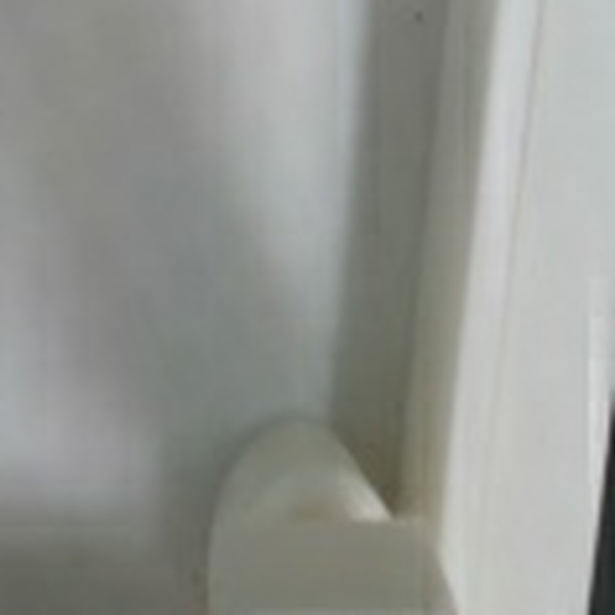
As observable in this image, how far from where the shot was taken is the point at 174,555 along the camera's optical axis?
6.02 inches

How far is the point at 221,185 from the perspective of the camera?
5.94 inches

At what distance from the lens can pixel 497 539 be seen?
13.6 cm

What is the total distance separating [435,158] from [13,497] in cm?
8.4

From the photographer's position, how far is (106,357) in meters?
0.149

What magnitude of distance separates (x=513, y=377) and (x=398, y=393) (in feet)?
0.096

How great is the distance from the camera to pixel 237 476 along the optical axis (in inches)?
5.91

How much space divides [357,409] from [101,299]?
49mm

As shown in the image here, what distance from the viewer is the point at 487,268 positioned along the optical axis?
0.437ft

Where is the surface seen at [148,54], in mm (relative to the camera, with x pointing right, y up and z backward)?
(-28, 25, -147)

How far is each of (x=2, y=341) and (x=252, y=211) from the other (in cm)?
4.6

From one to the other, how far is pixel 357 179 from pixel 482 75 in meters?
0.029

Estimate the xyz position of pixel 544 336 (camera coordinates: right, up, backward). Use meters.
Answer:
(0.039, -0.003, -0.135)

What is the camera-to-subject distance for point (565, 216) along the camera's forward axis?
135 mm

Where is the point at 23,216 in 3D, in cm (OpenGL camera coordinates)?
(-5.0, 0.9, -14.5)

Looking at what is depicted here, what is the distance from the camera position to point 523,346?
0.442ft

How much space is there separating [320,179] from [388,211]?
0.014 m

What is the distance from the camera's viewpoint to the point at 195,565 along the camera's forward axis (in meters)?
0.154
